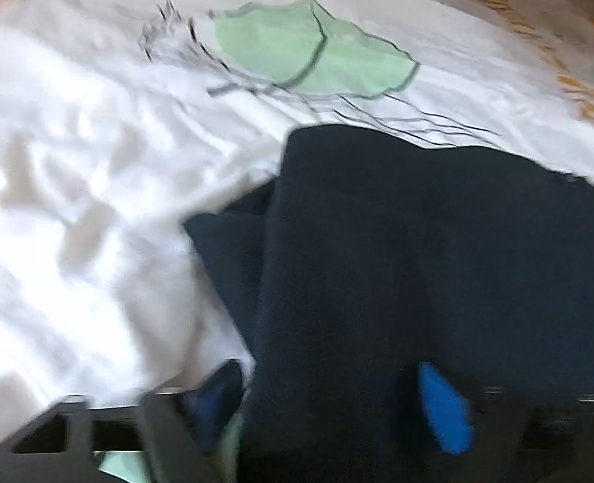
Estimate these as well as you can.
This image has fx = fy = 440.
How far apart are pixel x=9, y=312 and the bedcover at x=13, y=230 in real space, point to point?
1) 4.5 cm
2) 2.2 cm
1
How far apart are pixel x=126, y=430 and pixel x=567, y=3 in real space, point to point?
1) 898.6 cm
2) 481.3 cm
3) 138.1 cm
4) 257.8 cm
3
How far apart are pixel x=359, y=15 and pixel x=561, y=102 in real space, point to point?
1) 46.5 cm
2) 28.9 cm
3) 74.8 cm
2
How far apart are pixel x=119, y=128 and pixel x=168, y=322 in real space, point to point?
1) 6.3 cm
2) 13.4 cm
2
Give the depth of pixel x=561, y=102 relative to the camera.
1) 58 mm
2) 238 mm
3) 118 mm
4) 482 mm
4
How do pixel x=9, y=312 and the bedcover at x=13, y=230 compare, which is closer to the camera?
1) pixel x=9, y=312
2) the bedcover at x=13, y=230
1
